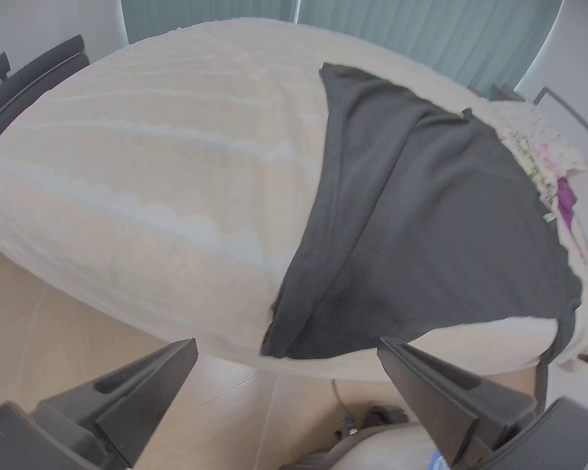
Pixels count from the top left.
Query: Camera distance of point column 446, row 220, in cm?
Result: about 14.5 centimeters
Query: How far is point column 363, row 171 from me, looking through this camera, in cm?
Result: about 14.0 centimeters
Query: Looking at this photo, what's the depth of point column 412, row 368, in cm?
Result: about 6.2 centimeters
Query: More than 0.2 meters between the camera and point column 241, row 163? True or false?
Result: false
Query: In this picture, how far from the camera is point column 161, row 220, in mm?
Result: about 105 millimeters
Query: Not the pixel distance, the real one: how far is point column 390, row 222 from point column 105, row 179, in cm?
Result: about 20.6 centimeters
